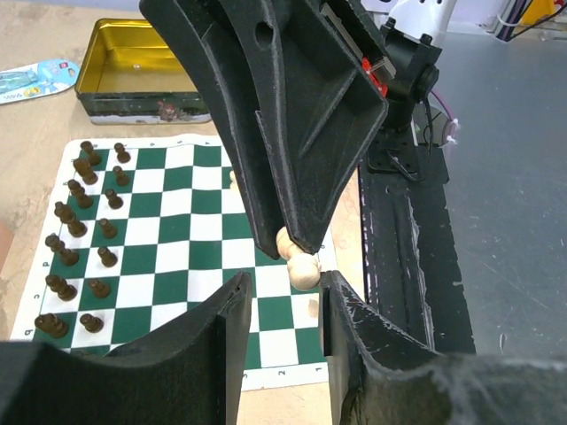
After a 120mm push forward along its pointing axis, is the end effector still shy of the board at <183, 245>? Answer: Yes.
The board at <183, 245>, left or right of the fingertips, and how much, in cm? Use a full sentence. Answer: Centering the tool tip on the board at <183, 245> calls for a sideways translation of 13.8cm left.
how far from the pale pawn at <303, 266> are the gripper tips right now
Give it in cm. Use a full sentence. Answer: From the end effector fingertips to the pale pawn at <303, 266> it is 1.5cm.
